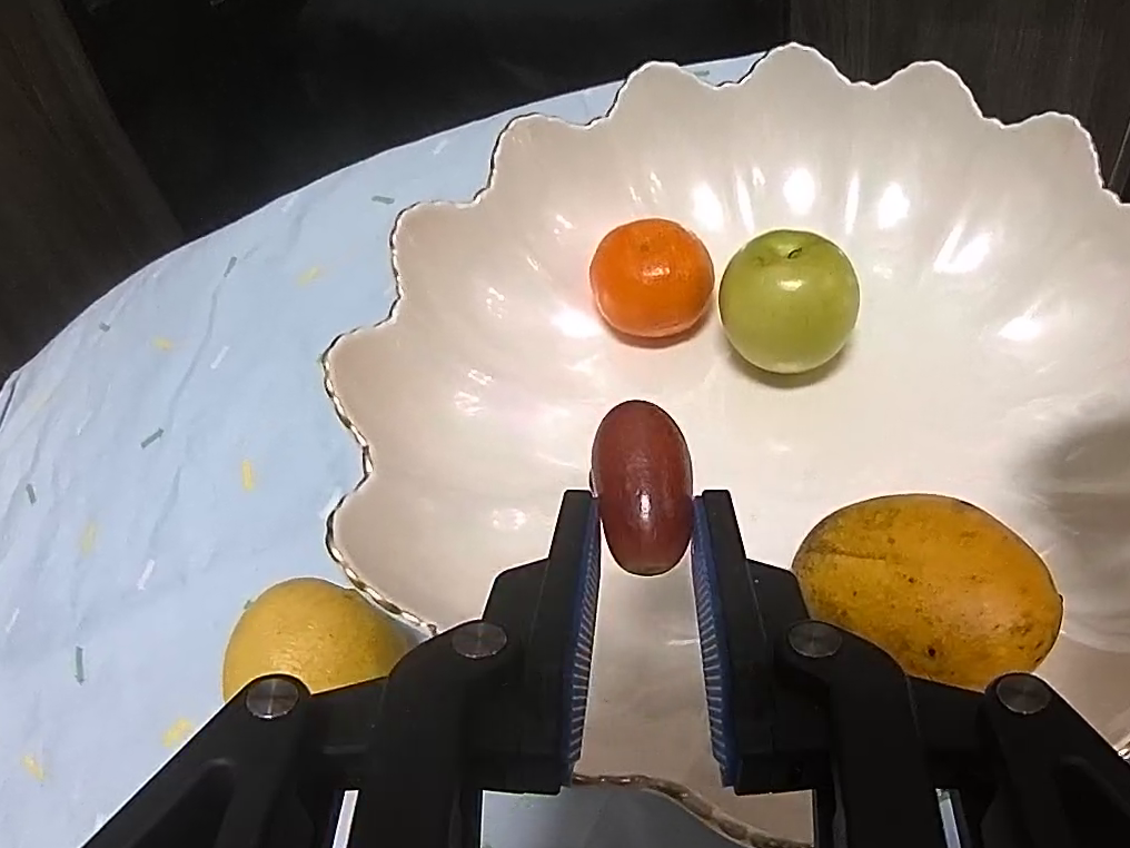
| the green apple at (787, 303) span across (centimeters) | 4.7 |
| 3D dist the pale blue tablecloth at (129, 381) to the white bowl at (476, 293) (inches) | 8.5 |
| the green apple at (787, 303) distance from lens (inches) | 8.3 |
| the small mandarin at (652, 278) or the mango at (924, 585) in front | mango |
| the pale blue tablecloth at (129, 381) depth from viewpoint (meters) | 0.282 |
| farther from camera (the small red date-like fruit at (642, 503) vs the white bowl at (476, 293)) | white bowl |
